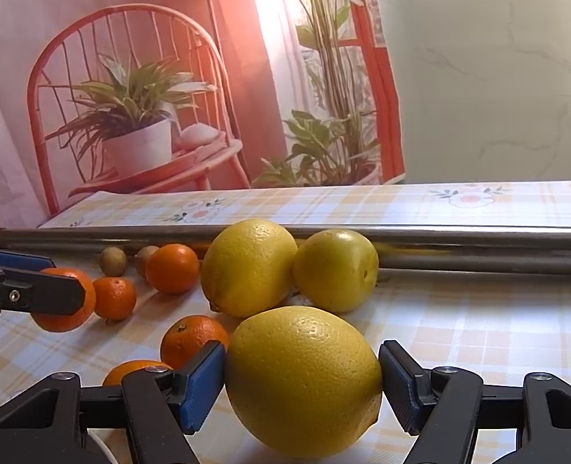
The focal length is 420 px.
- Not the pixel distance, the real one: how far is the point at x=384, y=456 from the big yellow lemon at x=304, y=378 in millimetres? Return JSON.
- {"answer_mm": 65}
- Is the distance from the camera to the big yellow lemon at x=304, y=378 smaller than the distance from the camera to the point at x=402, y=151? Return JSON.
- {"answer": true}
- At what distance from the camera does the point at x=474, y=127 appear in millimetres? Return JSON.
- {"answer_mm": 1187}
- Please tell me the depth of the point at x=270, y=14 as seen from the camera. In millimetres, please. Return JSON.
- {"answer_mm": 869}
